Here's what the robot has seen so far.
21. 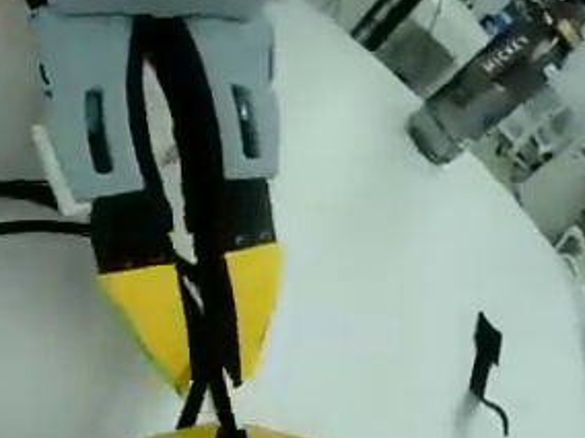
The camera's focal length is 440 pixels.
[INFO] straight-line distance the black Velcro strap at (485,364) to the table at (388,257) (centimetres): 12.5
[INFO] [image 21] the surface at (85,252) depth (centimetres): 16.8
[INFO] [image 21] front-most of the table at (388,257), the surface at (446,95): table at (388,257)
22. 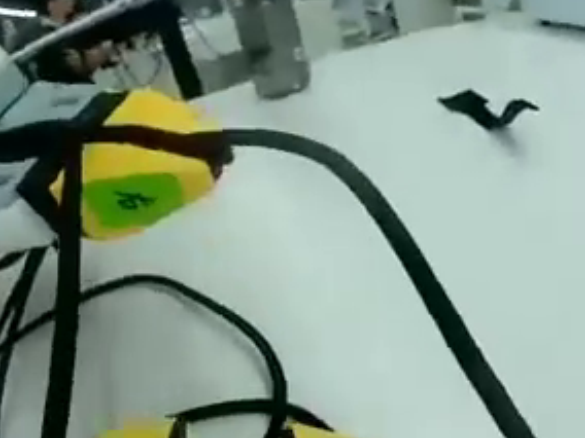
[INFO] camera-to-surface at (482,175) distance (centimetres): 24.1
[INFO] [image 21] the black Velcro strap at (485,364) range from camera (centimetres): 31.3
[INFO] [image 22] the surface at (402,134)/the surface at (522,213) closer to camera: surface at (522,213)
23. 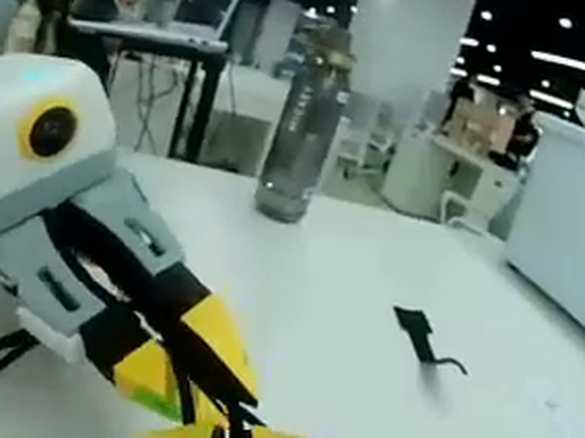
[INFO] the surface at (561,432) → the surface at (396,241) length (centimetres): 38.1
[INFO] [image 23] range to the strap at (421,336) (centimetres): 39.3
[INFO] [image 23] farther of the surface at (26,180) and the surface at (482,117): surface at (482,117)
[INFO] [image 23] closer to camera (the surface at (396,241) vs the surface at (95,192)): surface at (95,192)
